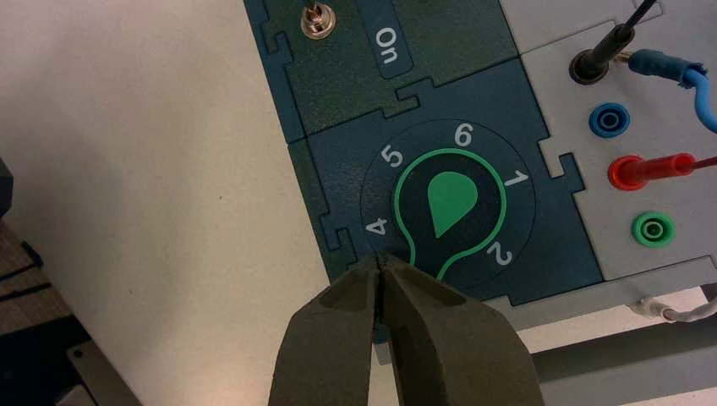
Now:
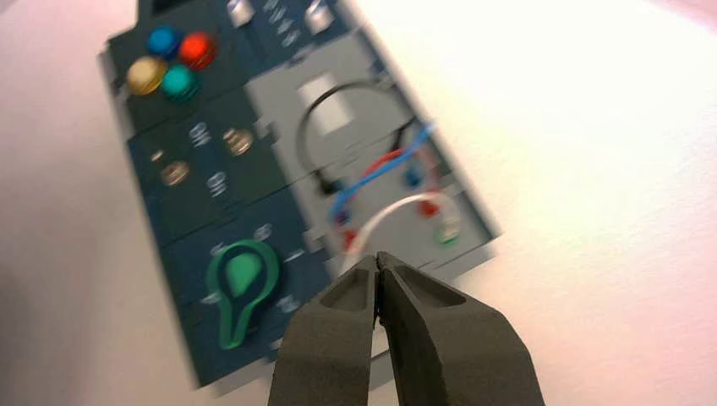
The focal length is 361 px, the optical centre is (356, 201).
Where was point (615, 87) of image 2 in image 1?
out of view
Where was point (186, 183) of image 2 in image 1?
[335, 40]
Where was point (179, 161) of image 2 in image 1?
[324, 1]
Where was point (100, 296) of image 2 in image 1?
[194, 188]
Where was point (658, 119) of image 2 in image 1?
out of view
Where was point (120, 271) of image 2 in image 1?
[217, 159]
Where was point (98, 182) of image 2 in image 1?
[182, 37]
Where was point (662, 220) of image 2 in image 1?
out of view
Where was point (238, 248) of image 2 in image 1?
[442, 158]
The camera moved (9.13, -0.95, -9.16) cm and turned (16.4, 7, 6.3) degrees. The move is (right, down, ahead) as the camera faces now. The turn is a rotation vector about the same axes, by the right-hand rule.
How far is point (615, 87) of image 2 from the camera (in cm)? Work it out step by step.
Match in image 1: out of view, so can't triangulate
Depth ≈ 34.7 cm
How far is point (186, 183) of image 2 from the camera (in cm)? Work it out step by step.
Match in image 1: (335, 40)
Lens distortion: small
With the camera's turn undone = (335, 40) rotated by (-16.4, -7, -6.3) degrees = (282, 156)
Disparity in x = 282 − 186 = 96 px
Pixels from centre = 282 − 356 = -74 px
Depth = (focal length × move right − pixels from centre × move ahead) ÷ disparity = (361 × 9.13 − (-74) × (-9.16)) ÷ 96 = (3295.93 − 677.84) ÷ 96 = 2618.09 ÷ 96 = 27.3 cm
